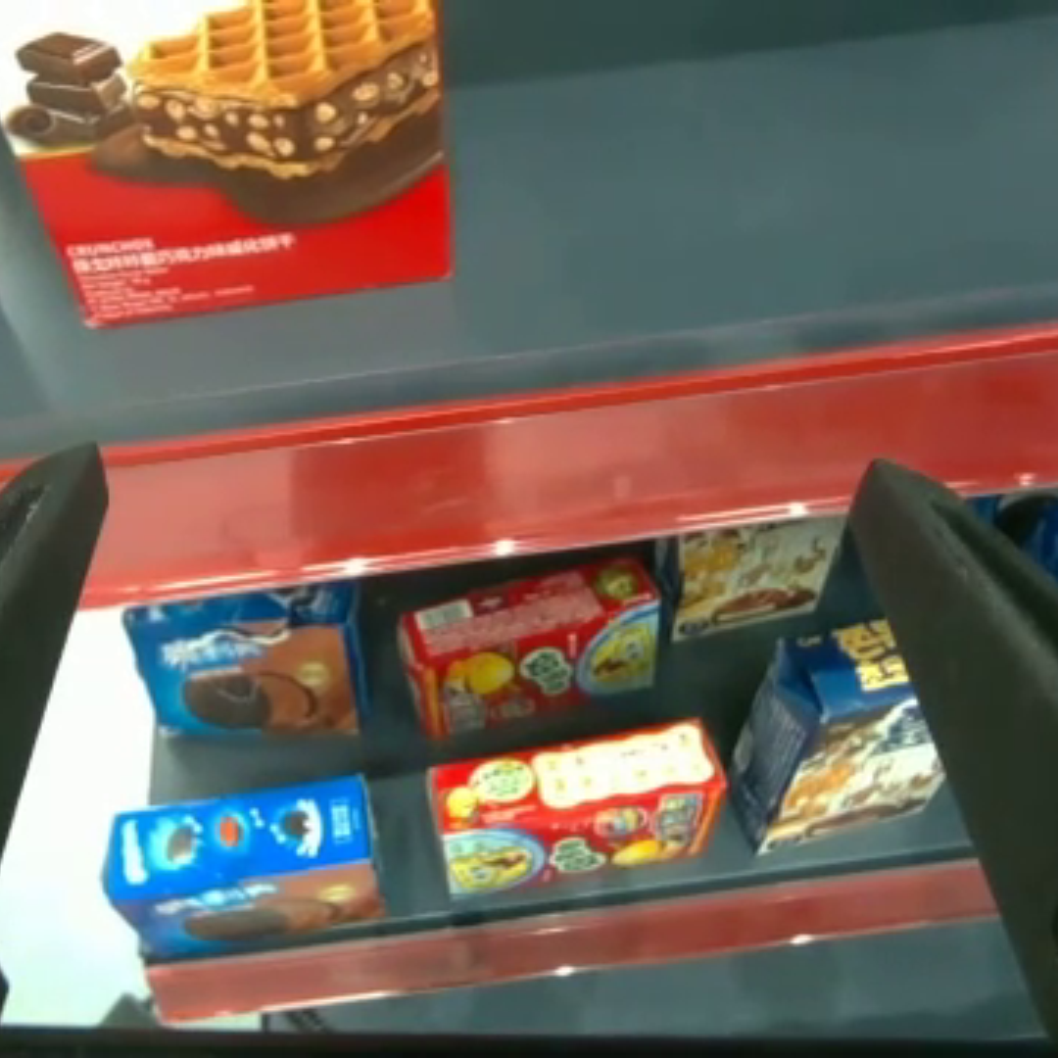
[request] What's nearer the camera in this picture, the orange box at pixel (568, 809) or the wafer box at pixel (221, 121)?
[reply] the wafer box
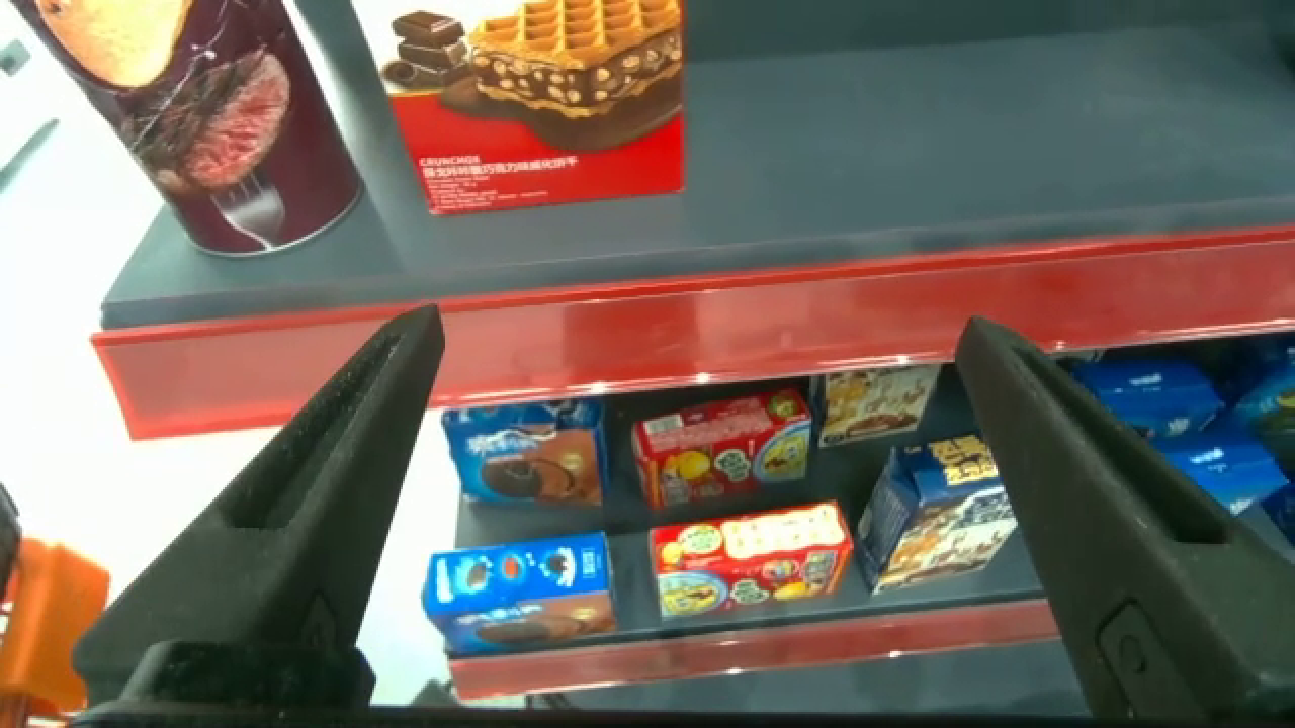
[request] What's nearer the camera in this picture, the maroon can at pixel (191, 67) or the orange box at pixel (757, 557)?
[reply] the maroon can
